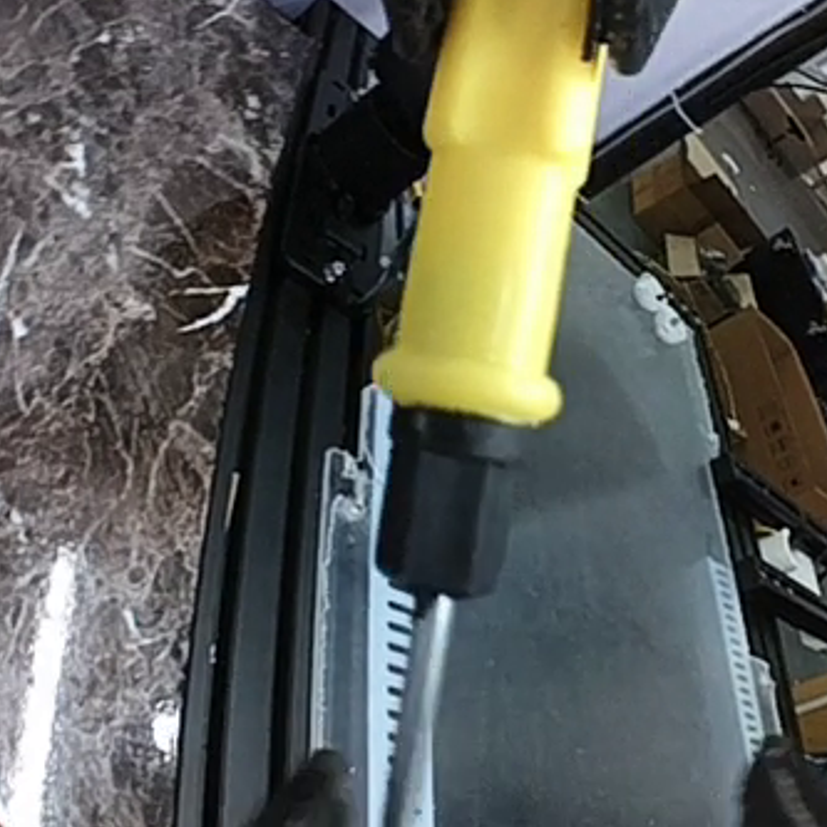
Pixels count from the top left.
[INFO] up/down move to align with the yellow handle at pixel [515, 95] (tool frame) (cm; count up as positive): 7.6
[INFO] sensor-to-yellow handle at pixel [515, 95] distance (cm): 7.6
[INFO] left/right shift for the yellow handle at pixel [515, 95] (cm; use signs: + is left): 0.4
